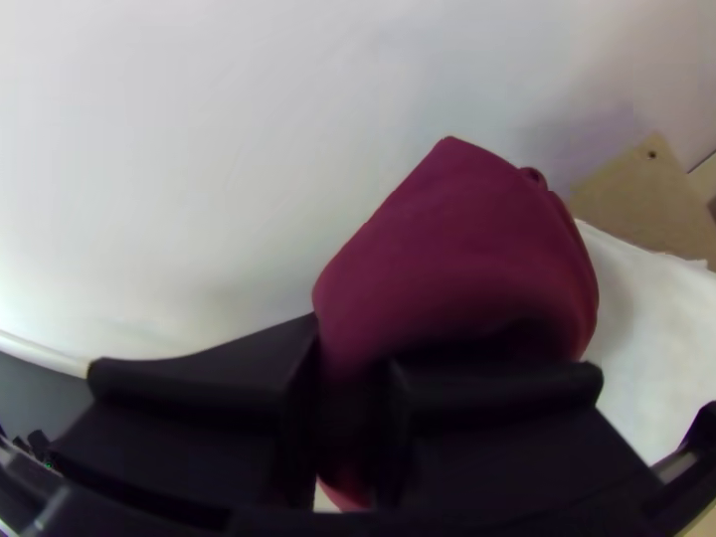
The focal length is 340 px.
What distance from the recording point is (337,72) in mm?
256

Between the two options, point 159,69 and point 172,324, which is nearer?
point 159,69

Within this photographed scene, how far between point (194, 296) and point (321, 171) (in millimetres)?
405

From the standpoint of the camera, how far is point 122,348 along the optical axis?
35.69 inches

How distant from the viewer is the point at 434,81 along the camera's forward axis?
10.77 inches

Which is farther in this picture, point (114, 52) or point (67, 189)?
point (67, 189)

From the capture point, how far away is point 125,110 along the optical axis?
0.242 metres

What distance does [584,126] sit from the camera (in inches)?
12.79

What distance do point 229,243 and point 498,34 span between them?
426 mm

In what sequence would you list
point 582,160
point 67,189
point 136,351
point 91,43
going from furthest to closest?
point 136,351
point 582,160
point 67,189
point 91,43

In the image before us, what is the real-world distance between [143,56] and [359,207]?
30.7 centimetres

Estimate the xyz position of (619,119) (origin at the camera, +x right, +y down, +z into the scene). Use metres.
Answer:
(0.337, -0.176, 0.310)

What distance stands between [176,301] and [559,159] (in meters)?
0.708

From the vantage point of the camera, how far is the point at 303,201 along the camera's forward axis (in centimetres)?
40.7

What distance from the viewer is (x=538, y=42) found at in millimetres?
234

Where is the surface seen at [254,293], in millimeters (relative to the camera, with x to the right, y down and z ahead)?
(-194, 50, 623)

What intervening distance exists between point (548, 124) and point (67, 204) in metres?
0.619

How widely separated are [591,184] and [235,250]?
46.4cm

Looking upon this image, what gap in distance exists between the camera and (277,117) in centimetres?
29.2

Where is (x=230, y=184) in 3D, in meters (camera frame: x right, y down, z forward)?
(-0.146, -0.093, 0.362)

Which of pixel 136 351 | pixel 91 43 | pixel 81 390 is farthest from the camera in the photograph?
pixel 81 390

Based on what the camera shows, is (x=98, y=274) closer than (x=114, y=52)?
No

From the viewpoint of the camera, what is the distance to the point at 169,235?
0.430 metres
